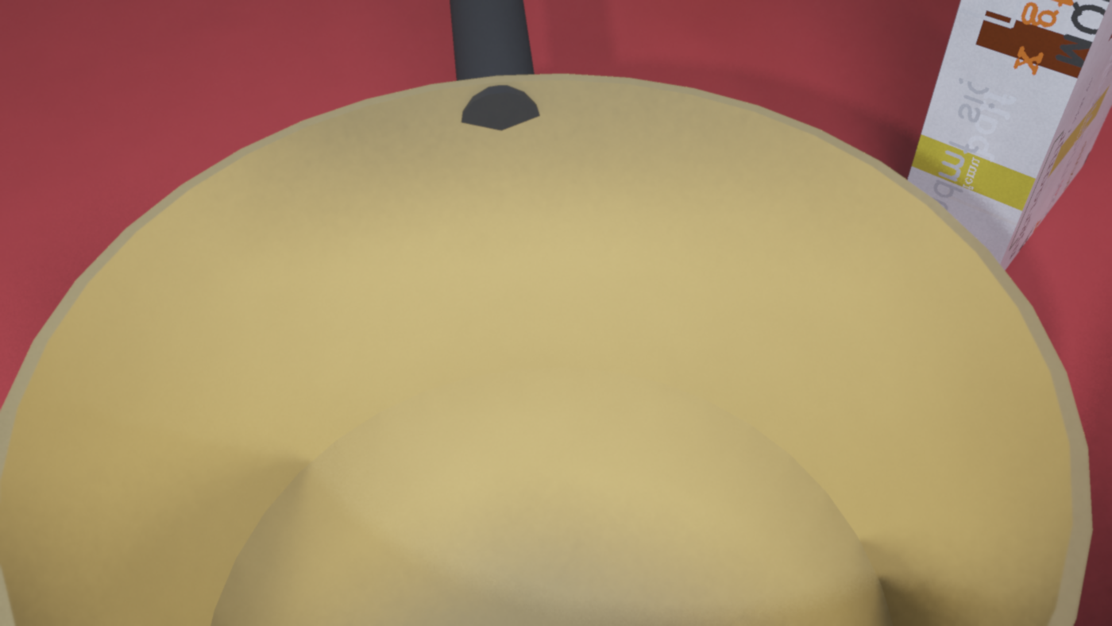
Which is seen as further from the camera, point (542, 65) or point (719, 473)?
point (542, 65)

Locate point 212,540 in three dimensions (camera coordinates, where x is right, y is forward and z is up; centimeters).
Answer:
(-9.5, 26.9, -6.3)

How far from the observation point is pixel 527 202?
0.28 m

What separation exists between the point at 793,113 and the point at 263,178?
0.903 feet

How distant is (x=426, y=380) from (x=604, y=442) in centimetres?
6.3

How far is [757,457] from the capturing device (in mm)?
305

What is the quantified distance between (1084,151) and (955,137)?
9.7cm

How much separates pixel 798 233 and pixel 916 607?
0.10 meters

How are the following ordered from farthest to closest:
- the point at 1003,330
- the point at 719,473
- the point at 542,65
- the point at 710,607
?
the point at 542,65
the point at 719,473
the point at 710,607
the point at 1003,330

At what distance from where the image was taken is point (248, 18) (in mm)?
512

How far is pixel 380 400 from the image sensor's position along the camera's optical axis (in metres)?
0.32

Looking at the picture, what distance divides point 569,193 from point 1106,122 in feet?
0.94

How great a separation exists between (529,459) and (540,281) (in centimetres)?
5.6

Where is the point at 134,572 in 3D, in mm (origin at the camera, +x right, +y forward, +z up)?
(-98, 226, -60)

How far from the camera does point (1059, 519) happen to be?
16.7cm

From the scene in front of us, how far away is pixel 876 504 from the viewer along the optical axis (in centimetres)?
27.0

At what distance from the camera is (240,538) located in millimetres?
284

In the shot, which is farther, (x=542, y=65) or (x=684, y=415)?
(x=542, y=65)

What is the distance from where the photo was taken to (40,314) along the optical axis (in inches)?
14.25

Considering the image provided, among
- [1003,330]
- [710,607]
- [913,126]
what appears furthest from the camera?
[913,126]

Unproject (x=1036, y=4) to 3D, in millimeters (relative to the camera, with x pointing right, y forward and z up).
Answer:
(143, 290, 92)

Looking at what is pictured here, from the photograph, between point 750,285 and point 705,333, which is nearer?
point 750,285

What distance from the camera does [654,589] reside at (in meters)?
0.28
